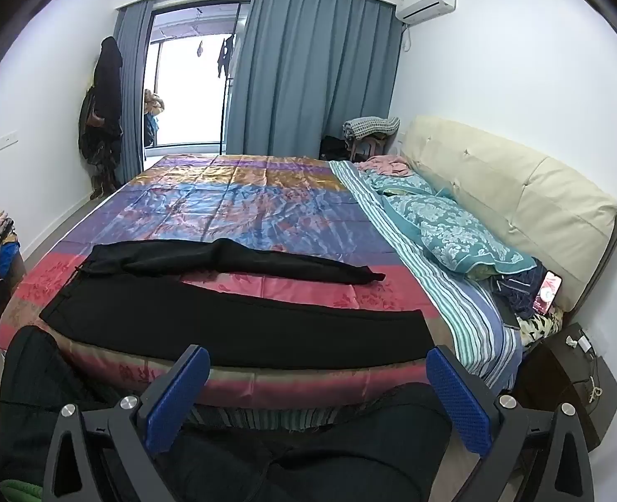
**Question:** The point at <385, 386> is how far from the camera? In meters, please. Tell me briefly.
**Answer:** Maybe 0.439 metres.

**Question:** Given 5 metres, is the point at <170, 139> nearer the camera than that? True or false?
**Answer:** true

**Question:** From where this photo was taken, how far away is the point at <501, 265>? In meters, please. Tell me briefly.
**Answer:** About 0.686 metres.

